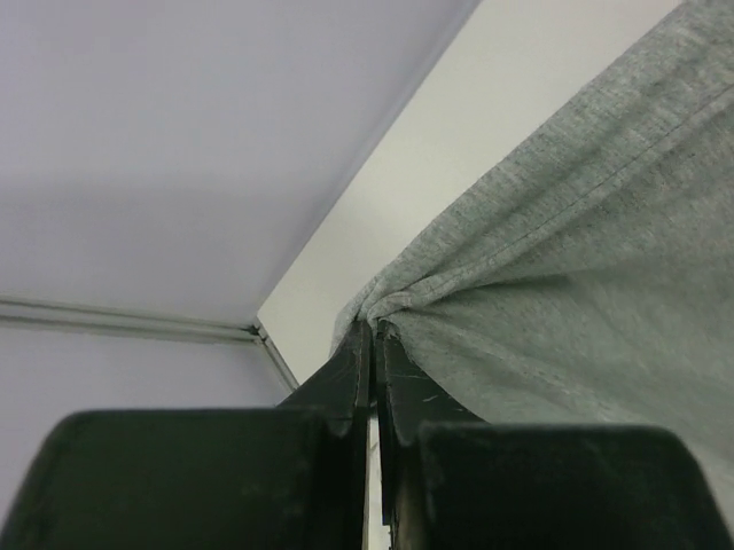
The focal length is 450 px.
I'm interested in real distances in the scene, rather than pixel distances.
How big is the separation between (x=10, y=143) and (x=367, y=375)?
0.58 m

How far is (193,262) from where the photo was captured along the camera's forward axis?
73.2 centimetres

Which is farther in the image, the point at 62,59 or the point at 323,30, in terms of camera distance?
the point at 323,30

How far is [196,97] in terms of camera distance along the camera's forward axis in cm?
57.3

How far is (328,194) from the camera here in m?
0.80

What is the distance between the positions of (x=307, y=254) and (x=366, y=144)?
0.22 metres

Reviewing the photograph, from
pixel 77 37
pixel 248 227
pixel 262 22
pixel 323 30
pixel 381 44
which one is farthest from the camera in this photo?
pixel 248 227

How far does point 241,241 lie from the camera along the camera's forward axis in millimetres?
761

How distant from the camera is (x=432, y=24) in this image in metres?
0.70

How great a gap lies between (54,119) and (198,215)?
223mm

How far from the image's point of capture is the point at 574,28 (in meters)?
0.60

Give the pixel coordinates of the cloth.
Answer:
(551,253)

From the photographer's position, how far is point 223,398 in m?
0.73

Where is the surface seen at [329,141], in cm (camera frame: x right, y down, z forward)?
(-7.1, -22.0, 73.3)

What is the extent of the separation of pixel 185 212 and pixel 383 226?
0.997 feet

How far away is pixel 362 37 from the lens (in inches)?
25.58

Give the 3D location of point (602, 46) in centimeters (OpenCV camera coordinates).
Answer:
(29.6, -29.6, 57.1)

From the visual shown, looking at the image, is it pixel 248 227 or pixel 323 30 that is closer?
pixel 323 30
